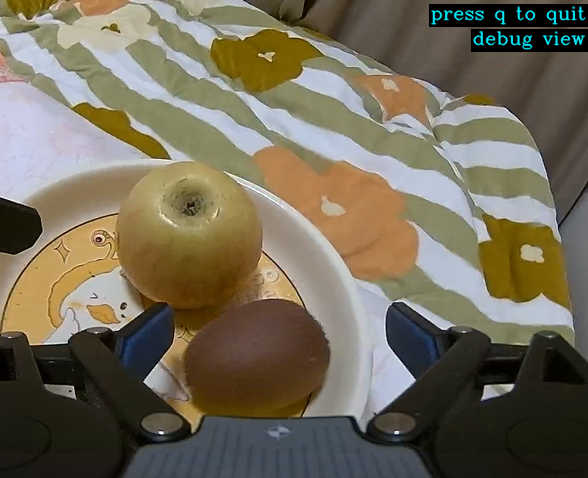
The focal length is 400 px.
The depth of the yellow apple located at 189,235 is 6.6 in.
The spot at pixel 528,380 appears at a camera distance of 2.6 in.
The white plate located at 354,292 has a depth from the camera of 8.0 in.
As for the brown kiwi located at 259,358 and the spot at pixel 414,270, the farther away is the spot at pixel 414,270.
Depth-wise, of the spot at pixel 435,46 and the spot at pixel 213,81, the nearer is the spot at pixel 213,81.
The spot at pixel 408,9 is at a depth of 40.0 in.
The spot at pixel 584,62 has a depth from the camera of 33.0 in.
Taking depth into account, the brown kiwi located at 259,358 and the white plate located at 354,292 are 2.6 in apart.
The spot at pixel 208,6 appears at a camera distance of 41.0 in.
